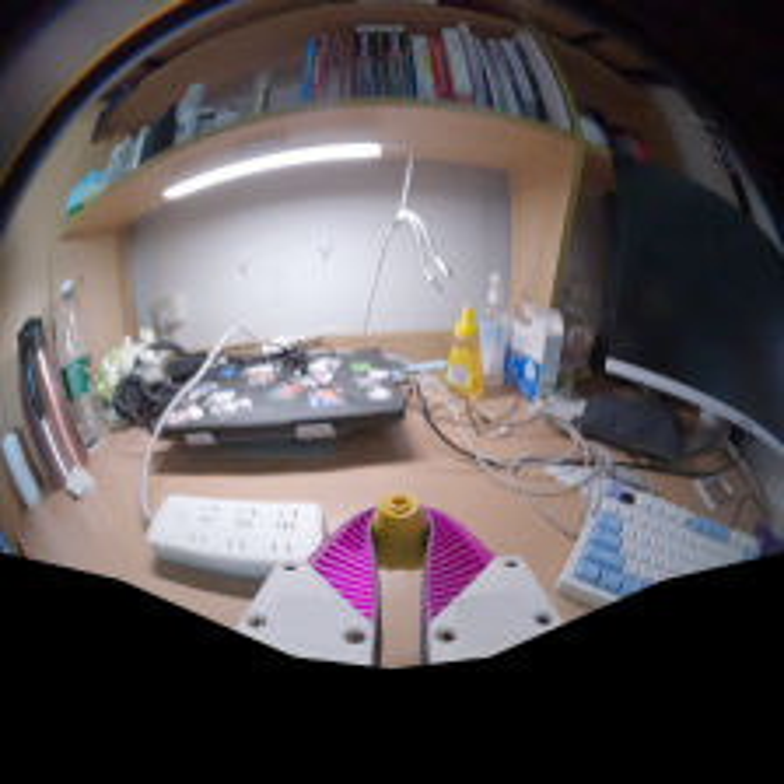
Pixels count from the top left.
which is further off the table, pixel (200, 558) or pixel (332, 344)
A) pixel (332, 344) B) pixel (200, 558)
A
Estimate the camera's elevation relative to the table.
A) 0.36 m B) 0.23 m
B
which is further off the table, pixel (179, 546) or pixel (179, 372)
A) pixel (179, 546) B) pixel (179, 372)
B
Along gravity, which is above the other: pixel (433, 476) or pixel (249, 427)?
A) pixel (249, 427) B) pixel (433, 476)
A
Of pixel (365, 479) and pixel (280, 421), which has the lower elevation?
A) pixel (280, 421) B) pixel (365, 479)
B
